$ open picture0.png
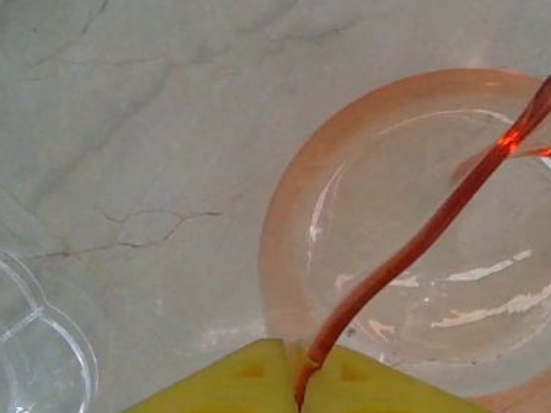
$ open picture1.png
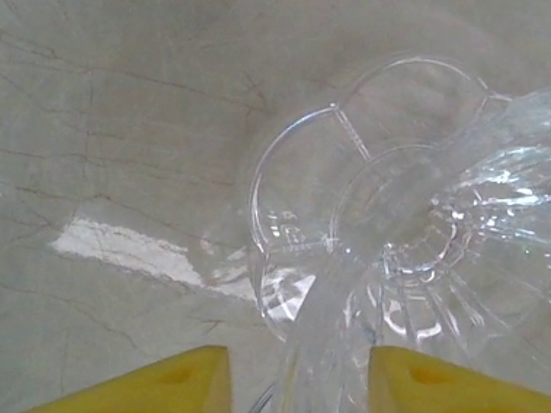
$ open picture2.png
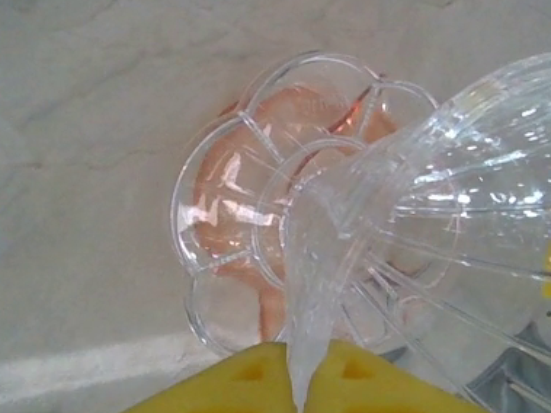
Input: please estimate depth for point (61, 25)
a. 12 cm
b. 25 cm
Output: b
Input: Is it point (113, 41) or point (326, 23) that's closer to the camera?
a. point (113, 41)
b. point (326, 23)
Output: a
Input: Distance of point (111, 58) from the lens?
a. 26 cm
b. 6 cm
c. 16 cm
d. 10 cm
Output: a
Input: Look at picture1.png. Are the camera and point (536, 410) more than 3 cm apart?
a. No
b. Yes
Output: b
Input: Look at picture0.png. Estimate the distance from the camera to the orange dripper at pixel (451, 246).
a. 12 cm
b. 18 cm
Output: b
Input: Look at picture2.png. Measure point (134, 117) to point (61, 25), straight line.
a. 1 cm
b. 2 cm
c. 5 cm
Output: c
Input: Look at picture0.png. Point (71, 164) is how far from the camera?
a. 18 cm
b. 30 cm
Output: a
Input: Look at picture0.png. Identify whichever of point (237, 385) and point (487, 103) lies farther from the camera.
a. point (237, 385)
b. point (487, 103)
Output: b
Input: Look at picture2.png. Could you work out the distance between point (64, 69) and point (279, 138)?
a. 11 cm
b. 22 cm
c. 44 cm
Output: a
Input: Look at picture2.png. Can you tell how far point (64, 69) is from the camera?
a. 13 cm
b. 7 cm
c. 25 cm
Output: c
